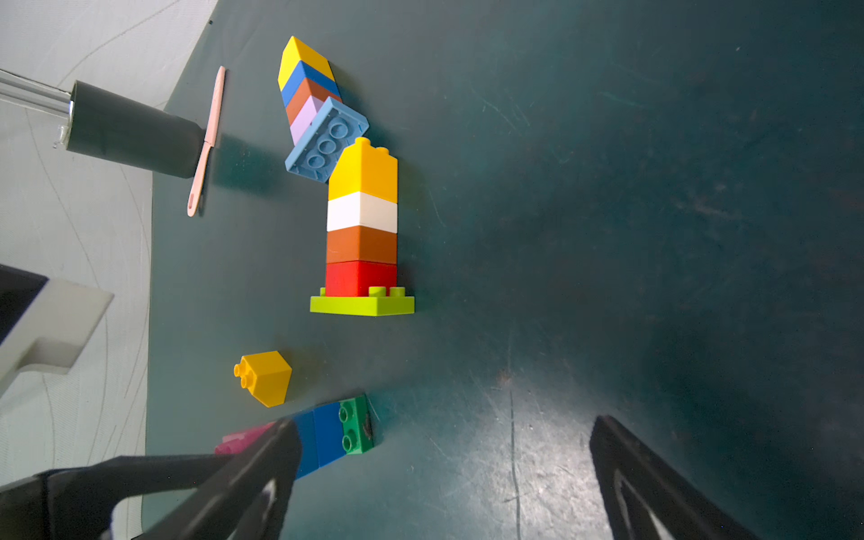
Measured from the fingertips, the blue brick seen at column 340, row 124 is 211 millimetres away.
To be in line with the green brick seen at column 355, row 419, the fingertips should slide 54 millimetres to the left.
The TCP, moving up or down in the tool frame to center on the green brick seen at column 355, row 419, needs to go 84 millimetres down.
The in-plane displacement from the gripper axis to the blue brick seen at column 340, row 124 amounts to 74 millimetres to the left and 75 millimetres up.
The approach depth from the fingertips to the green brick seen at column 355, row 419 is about 72 millimetres.
